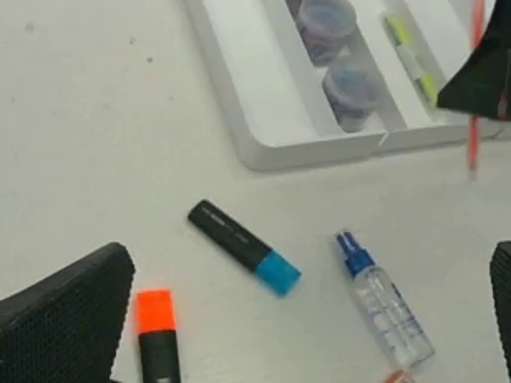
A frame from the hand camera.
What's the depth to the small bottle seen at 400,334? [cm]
The small bottle seen at 400,334 sits about 53.4 centimetres away.
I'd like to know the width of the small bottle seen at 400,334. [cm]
About 3.4 centimetres across.
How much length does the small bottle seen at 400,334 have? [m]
Around 0.128 metres long.
